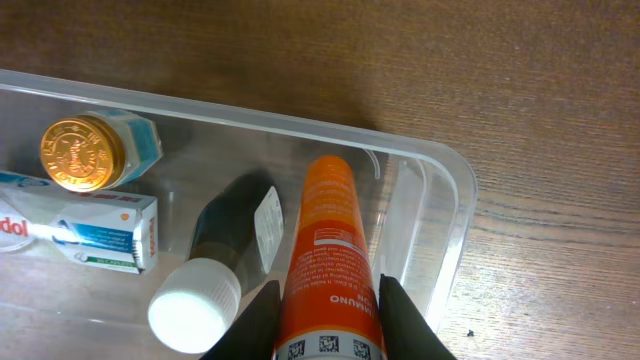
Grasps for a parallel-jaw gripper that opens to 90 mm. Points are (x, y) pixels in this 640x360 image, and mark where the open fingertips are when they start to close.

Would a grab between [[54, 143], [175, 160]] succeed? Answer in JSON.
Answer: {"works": true}

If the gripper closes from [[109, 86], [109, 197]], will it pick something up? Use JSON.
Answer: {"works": true}

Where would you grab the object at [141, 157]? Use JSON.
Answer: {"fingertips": [[93, 94], [135, 195]]}

